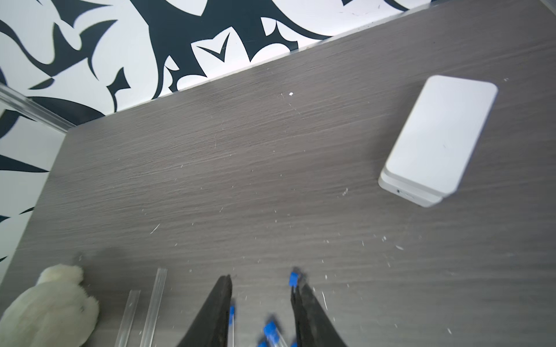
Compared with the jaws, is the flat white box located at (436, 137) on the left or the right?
right
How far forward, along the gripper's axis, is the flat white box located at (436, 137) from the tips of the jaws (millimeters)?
154
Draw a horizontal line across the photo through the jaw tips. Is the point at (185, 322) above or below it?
below
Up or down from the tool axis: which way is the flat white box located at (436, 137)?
up
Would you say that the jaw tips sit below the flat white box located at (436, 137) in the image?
yes
